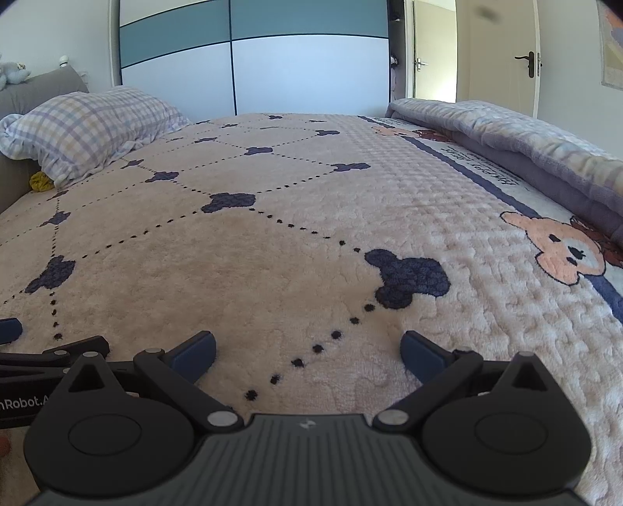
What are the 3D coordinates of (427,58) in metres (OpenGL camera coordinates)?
(1.442, 2.444, -2.584)

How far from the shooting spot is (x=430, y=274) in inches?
7.39

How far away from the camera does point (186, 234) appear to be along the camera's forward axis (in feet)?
0.81

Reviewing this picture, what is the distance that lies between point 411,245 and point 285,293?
108 mm

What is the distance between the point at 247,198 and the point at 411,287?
21.1 centimetres

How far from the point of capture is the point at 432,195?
0.31m

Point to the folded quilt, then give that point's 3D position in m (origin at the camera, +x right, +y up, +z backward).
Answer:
(506, 132), at (0.351, 0.230, -0.380)

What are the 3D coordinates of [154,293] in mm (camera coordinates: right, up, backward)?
(-103, -20, -176)

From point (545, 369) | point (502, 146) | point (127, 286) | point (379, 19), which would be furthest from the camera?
point (379, 19)

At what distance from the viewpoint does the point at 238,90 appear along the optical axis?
136.6 centimetres

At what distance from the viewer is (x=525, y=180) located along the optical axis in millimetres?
385

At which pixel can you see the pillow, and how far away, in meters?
(86, 132), 0.524 meters

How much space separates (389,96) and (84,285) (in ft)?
5.55

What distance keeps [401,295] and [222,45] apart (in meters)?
1.68

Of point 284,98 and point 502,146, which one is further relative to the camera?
point 284,98

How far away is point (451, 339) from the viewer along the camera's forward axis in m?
0.14

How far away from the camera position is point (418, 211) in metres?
0.27

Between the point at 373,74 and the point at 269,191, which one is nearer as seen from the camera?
the point at 269,191

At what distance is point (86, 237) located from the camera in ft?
0.85
